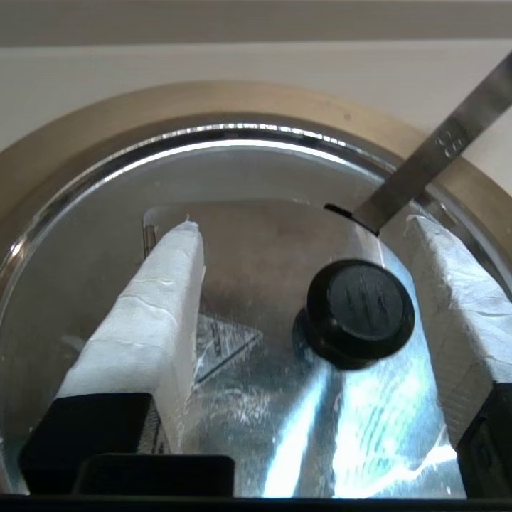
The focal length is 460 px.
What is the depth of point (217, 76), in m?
0.281
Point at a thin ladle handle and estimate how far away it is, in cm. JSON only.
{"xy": [470, 117], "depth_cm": 18.6}
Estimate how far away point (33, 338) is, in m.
0.168
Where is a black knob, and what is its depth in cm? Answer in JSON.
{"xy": [360, 311], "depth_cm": 17.7}
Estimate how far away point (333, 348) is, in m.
0.180
